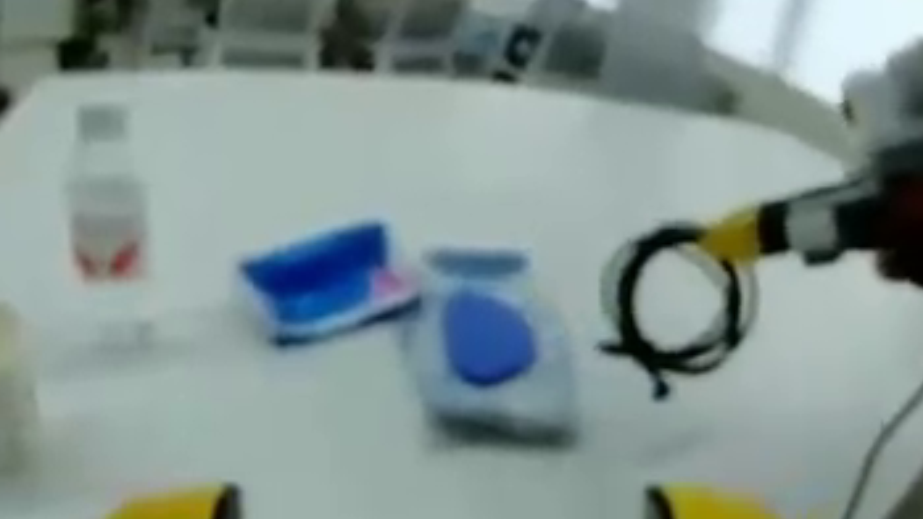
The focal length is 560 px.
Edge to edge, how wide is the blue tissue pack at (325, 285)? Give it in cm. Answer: 7.7
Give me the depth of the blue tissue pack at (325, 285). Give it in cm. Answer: 44.2
